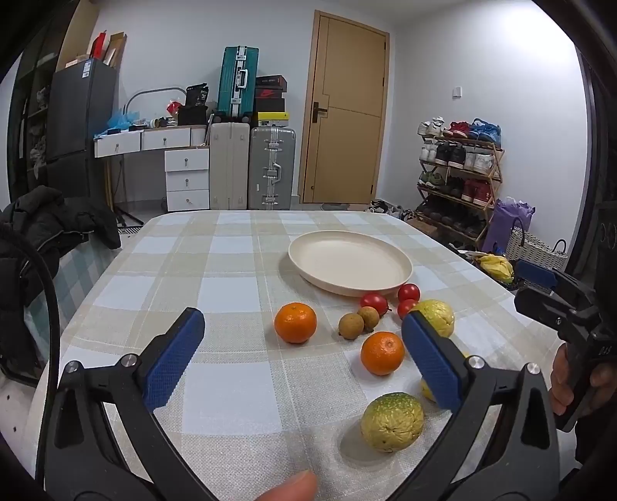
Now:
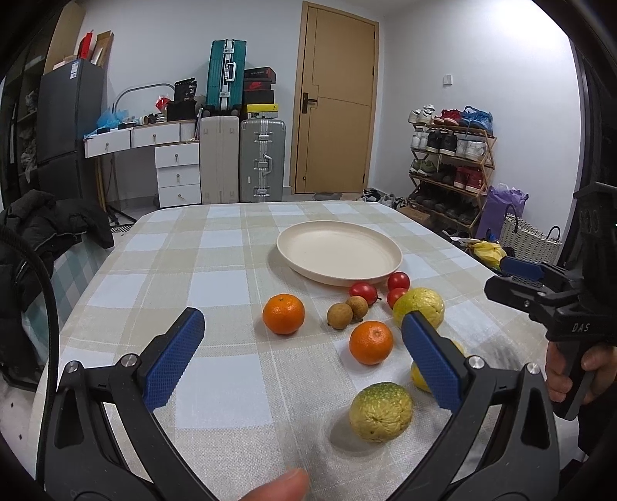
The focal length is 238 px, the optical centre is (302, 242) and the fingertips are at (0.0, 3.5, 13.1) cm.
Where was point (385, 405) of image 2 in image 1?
[398, 415]
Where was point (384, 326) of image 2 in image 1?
[396, 337]
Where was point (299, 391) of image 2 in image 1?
[310, 400]
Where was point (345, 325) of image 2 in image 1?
[356, 336]
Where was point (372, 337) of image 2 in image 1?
[384, 347]
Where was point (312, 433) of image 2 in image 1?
[322, 442]
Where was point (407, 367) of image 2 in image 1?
[417, 378]
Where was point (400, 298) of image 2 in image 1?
[411, 309]
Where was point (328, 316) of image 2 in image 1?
[340, 326]
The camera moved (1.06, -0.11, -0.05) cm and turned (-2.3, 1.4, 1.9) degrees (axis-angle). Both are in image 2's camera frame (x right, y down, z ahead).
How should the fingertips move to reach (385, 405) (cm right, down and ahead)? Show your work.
Same point in image 1: (398, 415)
Lens distortion: too large to triangulate
Depth by eye ≈ 13.7 cm
Right of the camera ≈ 6.1 cm
Down from the camera ≈ 12.0 cm
Offset = (right, down, depth) − fingertips = (6.1, 12.0, 13.7) − (0.0, 3.5, 13.1) = (6.1, 8.5, 0.6) cm
Between the fingers? no
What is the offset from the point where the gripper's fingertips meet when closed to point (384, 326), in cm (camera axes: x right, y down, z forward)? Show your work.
Same point in image 1: (396, 337)
Lens distortion: too large to triangulate
Depth by eye ≈ 23.5 cm
Right of the camera ≈ 8.9 cm
Down from the camera ≈ 9.1 cm
Offset = (right, down, depth) − fingertips = (8.9, 9.1, 23.5) − (0.0, 3.5, 13.1) = (8.9, 5.6, 10.4) cm
Between the fingers? no
